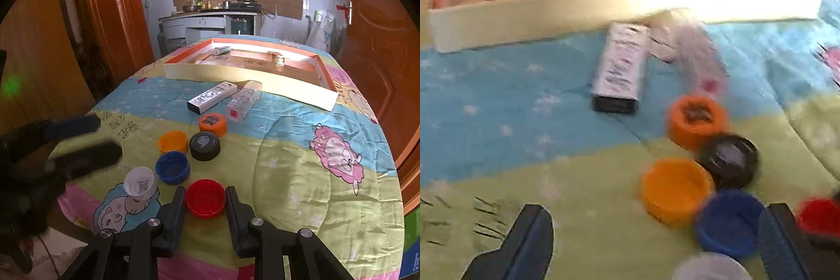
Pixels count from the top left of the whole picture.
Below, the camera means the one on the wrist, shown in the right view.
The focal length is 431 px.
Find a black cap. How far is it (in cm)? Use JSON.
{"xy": [728, 160], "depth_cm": 20.0}
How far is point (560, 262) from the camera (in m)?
0.16
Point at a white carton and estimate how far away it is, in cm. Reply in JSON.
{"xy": [621, 67], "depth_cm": 25.1}
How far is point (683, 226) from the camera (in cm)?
18.3
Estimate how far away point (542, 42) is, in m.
0.28
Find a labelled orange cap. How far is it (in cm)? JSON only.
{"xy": [699, 121], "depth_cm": 21.7}
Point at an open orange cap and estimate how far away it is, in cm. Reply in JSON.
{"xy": [675, 190], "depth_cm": 18.6}
